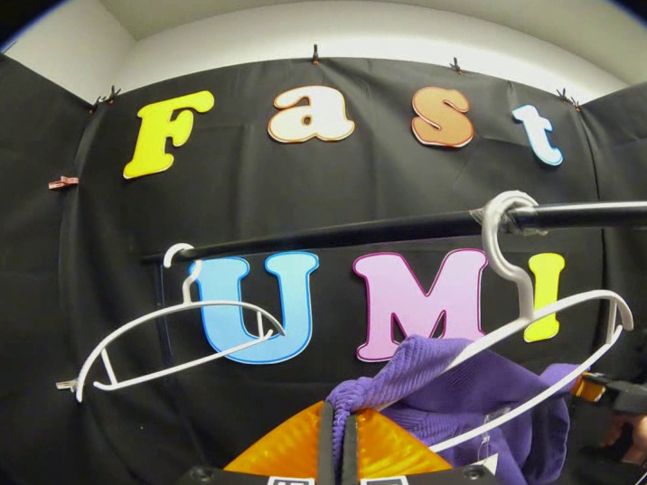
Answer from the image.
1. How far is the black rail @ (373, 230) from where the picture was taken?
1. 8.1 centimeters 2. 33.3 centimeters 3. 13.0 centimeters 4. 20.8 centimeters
4.
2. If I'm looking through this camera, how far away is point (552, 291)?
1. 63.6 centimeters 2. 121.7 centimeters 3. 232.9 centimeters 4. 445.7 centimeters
1.
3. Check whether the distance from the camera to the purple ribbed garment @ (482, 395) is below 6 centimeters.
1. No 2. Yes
1.
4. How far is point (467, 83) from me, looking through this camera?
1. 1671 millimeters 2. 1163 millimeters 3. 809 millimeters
3.
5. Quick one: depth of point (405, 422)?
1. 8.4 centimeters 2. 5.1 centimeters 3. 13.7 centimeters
3.
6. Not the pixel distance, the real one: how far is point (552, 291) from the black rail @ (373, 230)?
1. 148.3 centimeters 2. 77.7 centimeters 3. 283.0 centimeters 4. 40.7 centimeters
2.
